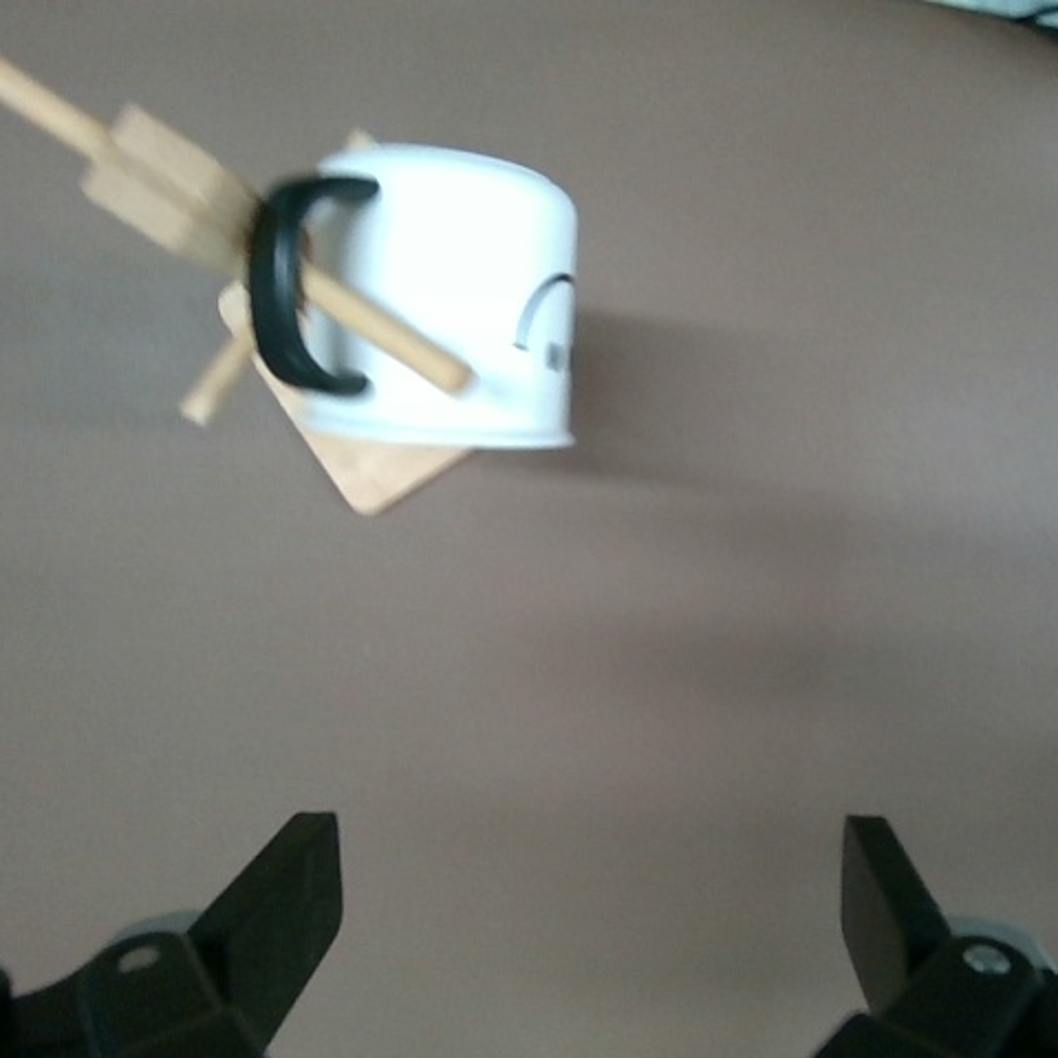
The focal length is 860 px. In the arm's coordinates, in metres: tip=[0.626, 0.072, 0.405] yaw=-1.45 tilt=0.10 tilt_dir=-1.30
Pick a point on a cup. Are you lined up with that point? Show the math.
Cup: pixel (455, 241)
Going straight down, the gripper lands at: (571, 588)
Gap right in the picture ≈ -0.032 m
Gap up in the picture ≈ 0.140 m
Picture right, in the arm's axes = (cos(yaw), sin(yaw)) = (cos(-1.45), sin(-1.45)) = (0.121, -0.993)
Picture up, in the arm's axes = (-sin(yaw), cos(yaw)) = (0.993, 0.121)
Move = gap right × picture right + gap up × picture up = -0.032 × (0.121, -0.993) + 0.140 × (0.993, 0.121) = (0.135, 0.049) m
Target = tip + move = (0.626, 0.072) + (0.135, 0.049) = (0.761, 0.121) m
Distance to move = √(0.135² + 0.049²) = 0.144 m
Lined up (within 0.02 m)? 0.144 ≥ 0.02, so no
